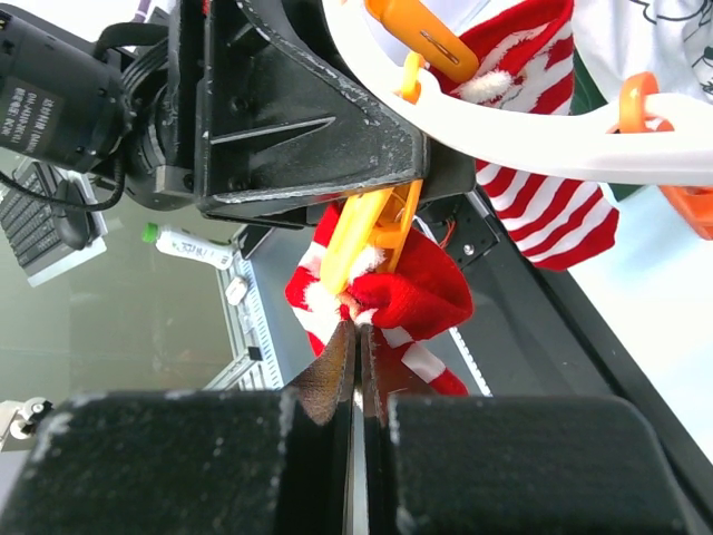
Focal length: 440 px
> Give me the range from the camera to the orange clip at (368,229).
149 millimetres.
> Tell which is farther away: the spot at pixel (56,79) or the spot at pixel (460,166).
The spot at pixel (56,79).
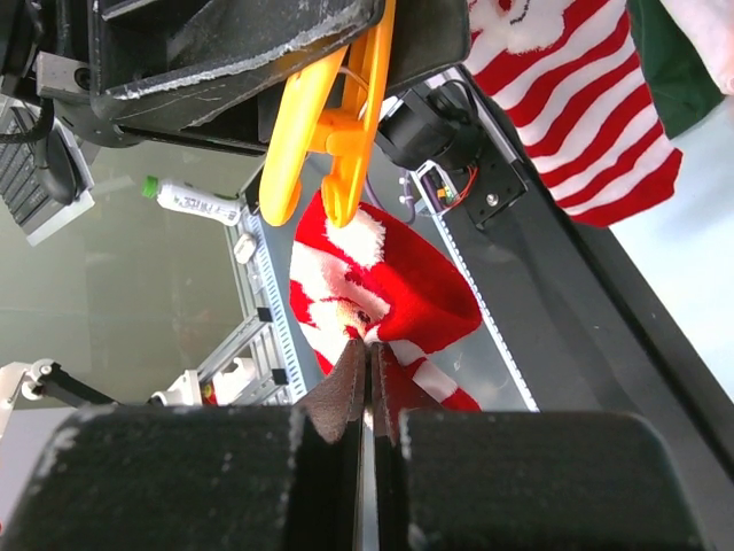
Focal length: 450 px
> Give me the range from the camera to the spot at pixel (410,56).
114 millimetres.
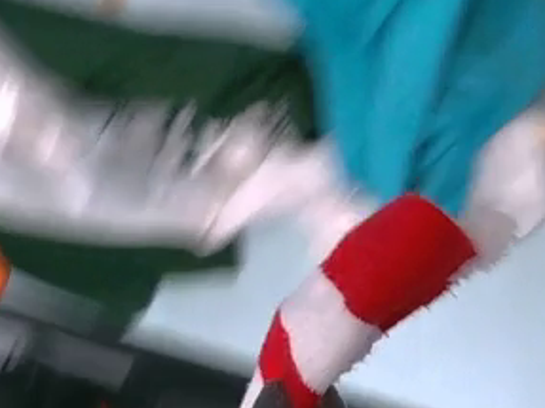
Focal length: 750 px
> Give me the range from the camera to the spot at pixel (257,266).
590 millimetres.
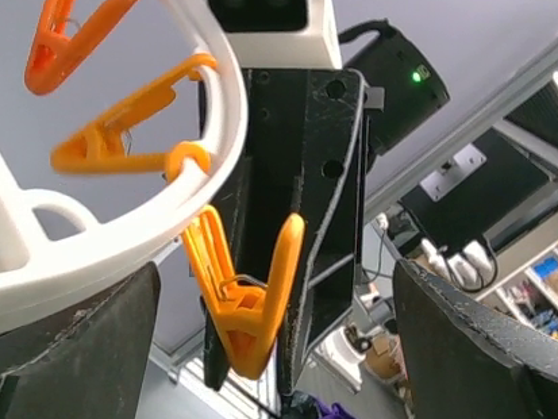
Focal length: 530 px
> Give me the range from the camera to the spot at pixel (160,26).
708 millimetres.
